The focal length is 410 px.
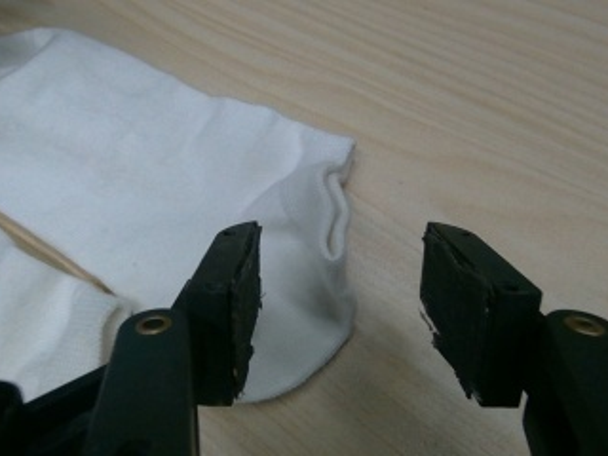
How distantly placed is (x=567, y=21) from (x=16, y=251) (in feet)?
0.785

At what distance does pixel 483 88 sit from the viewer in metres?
0.166

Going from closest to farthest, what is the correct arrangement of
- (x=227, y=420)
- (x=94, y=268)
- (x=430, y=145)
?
(x=227, y=420) → (x=94, y=268) → (x=430, y=145)

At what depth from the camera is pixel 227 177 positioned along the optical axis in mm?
147

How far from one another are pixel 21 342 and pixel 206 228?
63 mm

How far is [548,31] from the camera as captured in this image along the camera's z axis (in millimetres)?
182

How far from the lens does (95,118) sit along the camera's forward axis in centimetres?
15.7

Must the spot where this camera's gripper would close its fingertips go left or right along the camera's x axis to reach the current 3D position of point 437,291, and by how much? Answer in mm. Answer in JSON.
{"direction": "right", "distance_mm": 19}

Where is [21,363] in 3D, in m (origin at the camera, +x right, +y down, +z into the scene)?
(-0.081, 0.039, 0.118)

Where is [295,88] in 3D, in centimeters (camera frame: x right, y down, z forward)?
(-0.3, -5.6, 16.7)

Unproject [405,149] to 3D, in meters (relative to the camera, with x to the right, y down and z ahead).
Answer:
(0.037, -0.029, 0.152)

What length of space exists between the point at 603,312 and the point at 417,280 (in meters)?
0.056

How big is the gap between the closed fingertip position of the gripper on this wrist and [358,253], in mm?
22

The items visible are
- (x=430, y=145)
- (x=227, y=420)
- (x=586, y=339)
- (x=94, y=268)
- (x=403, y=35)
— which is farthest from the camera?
(x=403, y=35)

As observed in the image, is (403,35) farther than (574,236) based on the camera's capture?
Yes

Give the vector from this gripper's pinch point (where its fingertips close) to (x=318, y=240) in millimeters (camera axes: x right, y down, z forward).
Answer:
(-5, -3, 18)

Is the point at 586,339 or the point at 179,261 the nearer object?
the point at 586,339

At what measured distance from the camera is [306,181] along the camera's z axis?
0.137m

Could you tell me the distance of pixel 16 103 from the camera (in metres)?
0.155

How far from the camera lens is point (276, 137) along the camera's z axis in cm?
15.5

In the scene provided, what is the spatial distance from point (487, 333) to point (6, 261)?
0.445ft

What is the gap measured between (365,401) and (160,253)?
0.253 ft

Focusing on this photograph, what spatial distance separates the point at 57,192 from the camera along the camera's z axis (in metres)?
0.145

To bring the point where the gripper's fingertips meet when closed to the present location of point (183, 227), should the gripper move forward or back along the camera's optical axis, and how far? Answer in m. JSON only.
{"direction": "forward", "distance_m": 0.025}

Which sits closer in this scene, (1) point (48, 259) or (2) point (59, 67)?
(1) point (48, 259)

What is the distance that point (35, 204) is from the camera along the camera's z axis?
0.143 m

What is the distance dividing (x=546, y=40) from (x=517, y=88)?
0.035 m
